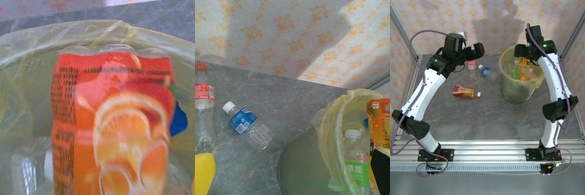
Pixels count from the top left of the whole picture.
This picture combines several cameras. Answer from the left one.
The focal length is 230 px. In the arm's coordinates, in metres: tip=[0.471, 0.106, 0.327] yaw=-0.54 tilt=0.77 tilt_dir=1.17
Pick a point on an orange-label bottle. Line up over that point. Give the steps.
Orange-label bottle: at (110, 148)
Spot straight below the gripper: (95, 178)
Gap right in the picture ≈ 0.007 m
Gap up in the picture ≈ 0.012 m
Picture right, in the arm's axes = (cos(yaw), sin(yaw)) = (cos(-0.54), sin(-0.54)) = (0.858, -0.514)
Picture up, in the arm's axes = (-sin(yaw), cos(yaw)) = (0.514, 0.858)
Move = gap right · picture right + gap up · picture up = 0.007 · (0.858, -0.514) + 0.012 · (0.514, 0.858) = (0.012, 0.007) m
Target = tip + move = (0.471, 0.106) + (0.012, 0.007) = (0.483, 0.113) m
Length of the move = √(0.012² + 0.007²) = 0.014 m
Lined up before the move (within 0.02 m)? 0.014 < 0.02, so yes
